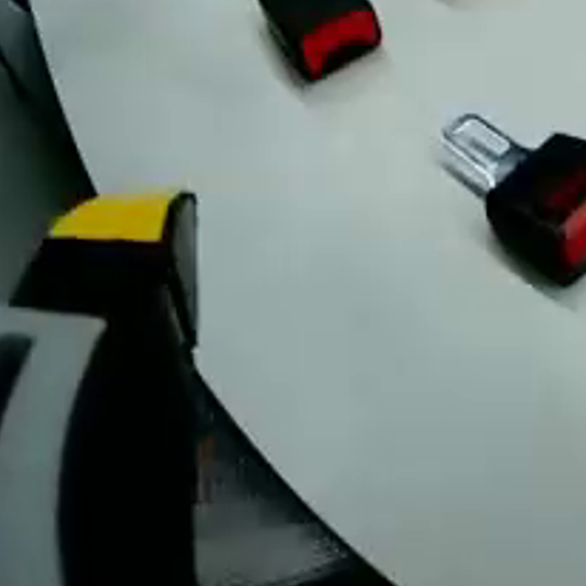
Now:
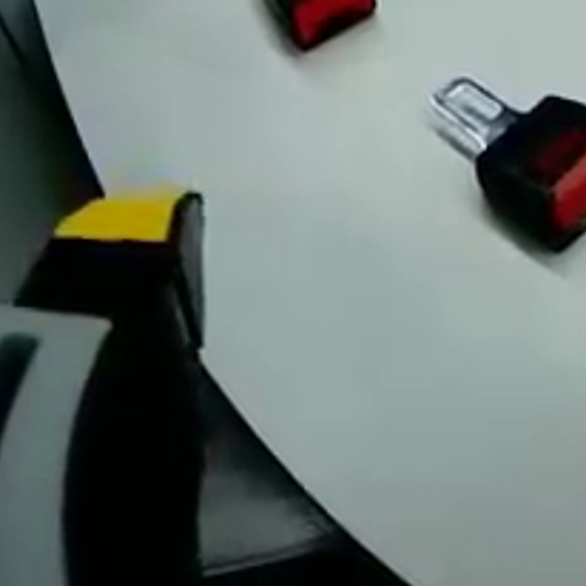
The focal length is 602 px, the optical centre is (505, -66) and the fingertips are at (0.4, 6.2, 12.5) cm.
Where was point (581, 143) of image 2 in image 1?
out of view
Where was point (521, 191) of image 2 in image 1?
[531, 229]
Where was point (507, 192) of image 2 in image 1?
[517, 229]
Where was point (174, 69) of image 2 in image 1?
[178, 98]
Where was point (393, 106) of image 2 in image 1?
[402, 140]
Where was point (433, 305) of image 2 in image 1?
[443, 339]
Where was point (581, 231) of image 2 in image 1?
out of view
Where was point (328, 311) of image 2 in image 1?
[338, 343]
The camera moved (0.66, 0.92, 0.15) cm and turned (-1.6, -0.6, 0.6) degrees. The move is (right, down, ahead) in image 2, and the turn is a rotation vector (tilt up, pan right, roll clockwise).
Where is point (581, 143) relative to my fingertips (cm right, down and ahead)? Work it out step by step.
Match in image 1: out of view, so can't triangulate
Estimated depth ≈ 20.5 cm
Right of the camera ≈ 2.7 cm
Down from the camera ≈ 7.5 cm
Offset = (right, down, depth) - fingertips = (2.7, 7.5, 20.5) - (0.4, 6.2, 12.5) = (2.3, 1.3, 8.0) cm
Would closing now pinch that exact spot? no
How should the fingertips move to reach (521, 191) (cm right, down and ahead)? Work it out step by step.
Match in image 1: (531, 229)
Lens distortion: too large to triangulate
Estimated depth ≈ 19.6 cm
Right of the camera ≈ 0.6 cm
Down from the camera ≈ 9.0 cm
Offset = (right, down, depth) - fingertips = (0.6, 9.0, 19.6) - (0.4, 6.2, 12.5) = (0.2, 2.8, 7.1) cm
Would closing now pinch that exact spot? no
